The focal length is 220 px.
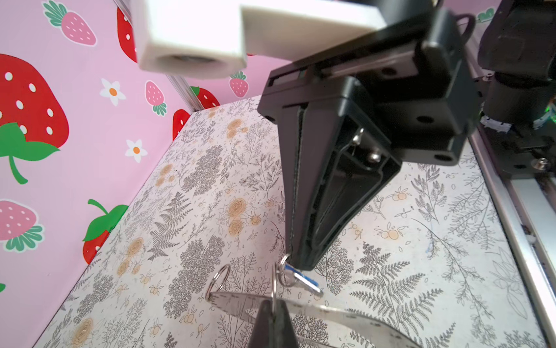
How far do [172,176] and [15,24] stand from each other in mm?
393

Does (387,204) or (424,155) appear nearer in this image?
(424,155)

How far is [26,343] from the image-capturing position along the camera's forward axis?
39.7 cm

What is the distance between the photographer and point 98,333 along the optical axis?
1.145ft

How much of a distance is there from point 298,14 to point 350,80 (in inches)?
1.28

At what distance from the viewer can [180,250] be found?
399 millimetres

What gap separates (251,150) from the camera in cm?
51.6

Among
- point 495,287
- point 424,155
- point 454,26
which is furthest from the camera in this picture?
point 495,287

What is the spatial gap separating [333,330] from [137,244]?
42.0 centimetres

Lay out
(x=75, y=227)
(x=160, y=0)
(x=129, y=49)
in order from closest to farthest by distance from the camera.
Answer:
(x=160, y=0), (x=75, y=227), (x=129, y=49)

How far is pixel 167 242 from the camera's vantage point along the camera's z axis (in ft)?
1.395

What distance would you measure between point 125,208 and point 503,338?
0.729 meters

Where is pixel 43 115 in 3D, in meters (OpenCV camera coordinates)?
(-0.491, -0.114, 0.459)

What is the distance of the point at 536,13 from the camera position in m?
0.228

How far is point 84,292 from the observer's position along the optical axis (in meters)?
0.422

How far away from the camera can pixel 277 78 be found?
13.8cm

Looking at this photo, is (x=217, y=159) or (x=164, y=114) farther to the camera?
(x=164, y=114)

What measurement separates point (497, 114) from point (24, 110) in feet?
2.652

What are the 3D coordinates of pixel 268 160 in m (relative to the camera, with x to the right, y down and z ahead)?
(-0.021, -0.024, 0.468)

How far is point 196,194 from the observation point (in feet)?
1.597

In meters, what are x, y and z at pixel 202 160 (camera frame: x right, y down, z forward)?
(-0.196, -0.031, 0.567)

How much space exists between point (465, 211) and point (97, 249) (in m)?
0.719

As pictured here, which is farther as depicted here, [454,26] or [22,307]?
[22,307]
